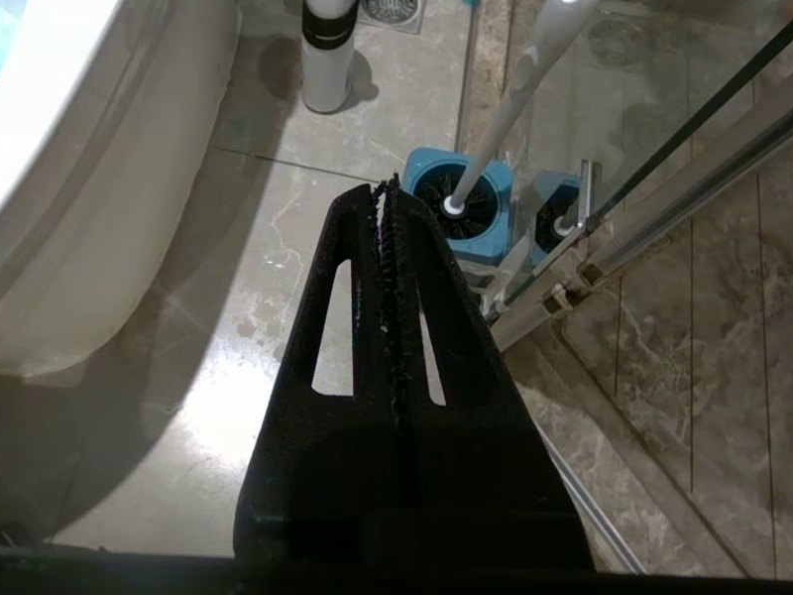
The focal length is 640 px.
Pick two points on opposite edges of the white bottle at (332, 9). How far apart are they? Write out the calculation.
Physical size ≈ 5.4 cm
Endpoints: (303, 6), (355, 12)
Apparent size = √((355 - 303)² + (12 - 6)²) = 52 px
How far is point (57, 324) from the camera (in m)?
0.600
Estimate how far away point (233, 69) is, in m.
0.824
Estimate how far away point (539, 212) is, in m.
0.491
